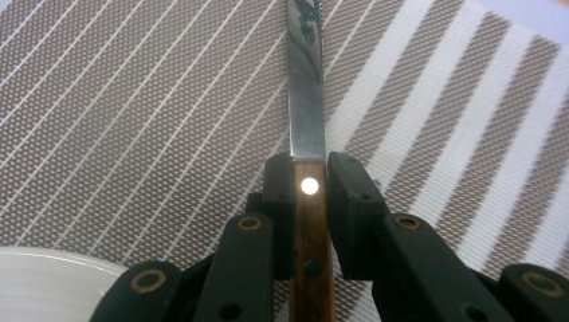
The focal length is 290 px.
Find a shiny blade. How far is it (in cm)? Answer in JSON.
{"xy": [305, 23], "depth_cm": 10.2}
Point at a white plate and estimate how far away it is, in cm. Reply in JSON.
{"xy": [55, 282], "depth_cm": 7.6}
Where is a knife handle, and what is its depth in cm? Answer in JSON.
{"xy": [310, 282], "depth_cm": 8.3}
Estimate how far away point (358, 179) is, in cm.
8.0
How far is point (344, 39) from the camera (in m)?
0.128
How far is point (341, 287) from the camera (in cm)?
10.0
